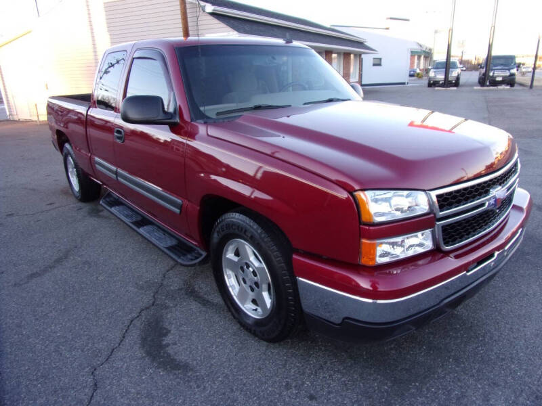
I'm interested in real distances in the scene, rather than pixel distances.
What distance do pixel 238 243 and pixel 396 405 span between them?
1.25 metres

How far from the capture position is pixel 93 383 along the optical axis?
2.29 metres

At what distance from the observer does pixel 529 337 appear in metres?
2.52

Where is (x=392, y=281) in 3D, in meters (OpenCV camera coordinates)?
(0.55, 0.36, 1.80)

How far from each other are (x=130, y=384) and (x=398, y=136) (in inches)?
82.1

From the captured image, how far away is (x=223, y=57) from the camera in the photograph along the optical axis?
10.2 ft

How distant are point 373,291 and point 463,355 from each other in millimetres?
1076

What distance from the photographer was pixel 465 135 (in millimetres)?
2391

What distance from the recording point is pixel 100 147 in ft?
13.7

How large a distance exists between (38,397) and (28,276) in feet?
5.54

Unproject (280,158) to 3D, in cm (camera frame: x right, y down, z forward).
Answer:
(5, -23, 211)

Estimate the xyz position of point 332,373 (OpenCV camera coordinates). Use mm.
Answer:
(355, 986, 2311)

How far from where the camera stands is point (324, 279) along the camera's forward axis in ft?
6.31

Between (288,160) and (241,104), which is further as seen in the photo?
(241,104)

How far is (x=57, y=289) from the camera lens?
10.9 ft

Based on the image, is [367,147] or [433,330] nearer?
[367,147]

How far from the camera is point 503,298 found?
117 inches

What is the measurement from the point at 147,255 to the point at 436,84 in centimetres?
3134

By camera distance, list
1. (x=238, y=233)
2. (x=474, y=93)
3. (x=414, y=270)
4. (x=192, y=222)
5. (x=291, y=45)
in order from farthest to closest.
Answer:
(x=474, y=93) > (x=291, y=45) > (x=192, y=222) > (x=238, y=233) > (x=414, y=270)

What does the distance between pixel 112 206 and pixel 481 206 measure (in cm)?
372

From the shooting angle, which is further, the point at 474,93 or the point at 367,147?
the point at 474,93

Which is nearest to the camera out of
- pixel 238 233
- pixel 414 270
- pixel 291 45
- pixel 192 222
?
pixel 414 270

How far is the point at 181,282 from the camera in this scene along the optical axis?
339 cm
